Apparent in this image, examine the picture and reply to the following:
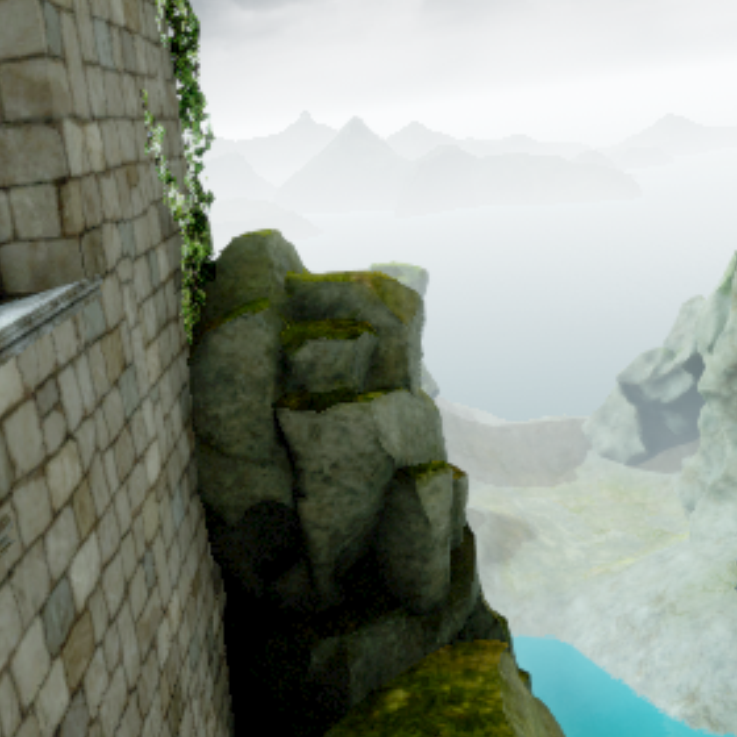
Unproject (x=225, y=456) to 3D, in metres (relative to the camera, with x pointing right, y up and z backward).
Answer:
(-1.51, -0.93, -8.54)

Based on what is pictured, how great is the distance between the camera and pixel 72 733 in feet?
14.8

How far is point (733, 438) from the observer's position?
245ft

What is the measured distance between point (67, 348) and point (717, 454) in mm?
79342

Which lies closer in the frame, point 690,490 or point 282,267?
point 282,267

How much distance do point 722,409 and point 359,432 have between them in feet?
240

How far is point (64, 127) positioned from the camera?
544cm

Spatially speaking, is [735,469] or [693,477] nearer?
[735,469]

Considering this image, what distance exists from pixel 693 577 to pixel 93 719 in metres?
70.0

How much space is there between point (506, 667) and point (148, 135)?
548cm

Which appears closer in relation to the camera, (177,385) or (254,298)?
(177,385)

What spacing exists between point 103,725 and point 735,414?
76.8 meters

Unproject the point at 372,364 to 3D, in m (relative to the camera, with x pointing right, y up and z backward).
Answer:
(-0.02, 0.00, -8.74)

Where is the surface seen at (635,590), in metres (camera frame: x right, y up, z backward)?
(20.77, -18.18, -70.22)

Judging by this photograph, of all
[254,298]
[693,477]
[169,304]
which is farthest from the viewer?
[693,477]

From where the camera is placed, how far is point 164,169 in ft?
26.5

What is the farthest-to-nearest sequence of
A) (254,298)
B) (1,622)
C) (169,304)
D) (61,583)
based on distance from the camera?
(254,298)
(169,304)
(61,583)
(1,622)

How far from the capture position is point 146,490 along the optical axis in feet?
21.5

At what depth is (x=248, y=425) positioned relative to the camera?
335 inches

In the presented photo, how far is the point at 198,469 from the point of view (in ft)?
28.0

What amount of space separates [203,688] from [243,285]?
13.5 ft

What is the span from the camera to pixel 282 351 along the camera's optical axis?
854 cm

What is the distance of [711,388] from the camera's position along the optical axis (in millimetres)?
75514
